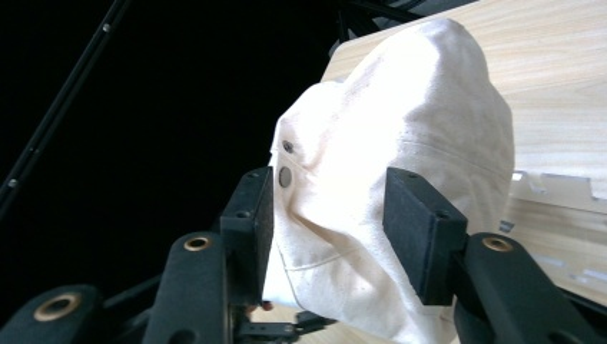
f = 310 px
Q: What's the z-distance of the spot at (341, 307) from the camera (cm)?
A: 17.0 cm
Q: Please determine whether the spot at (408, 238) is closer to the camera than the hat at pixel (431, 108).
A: Yes
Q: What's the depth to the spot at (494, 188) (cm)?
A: 17.9 cm
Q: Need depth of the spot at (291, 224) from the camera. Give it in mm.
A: 173 mm
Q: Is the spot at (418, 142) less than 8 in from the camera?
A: Yes
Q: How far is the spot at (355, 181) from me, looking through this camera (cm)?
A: 16.4 cm
